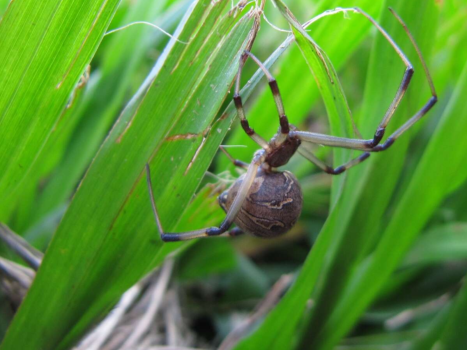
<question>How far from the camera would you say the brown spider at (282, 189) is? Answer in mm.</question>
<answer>Roughly 67 millimetres.</answer>
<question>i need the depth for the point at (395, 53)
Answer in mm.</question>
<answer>The camera is 60 millimetres from the point at (395, 53).</answer>
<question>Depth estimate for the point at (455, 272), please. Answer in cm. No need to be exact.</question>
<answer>Its depth is about 9 centimetres.</answer>
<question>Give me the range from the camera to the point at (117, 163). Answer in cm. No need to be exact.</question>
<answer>5 centimetres from the camera.</answer>
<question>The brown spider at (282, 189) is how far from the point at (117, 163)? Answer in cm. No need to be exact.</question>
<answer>approx 2 centimetres</answer>
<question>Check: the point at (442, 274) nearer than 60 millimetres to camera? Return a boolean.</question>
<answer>false</answer>
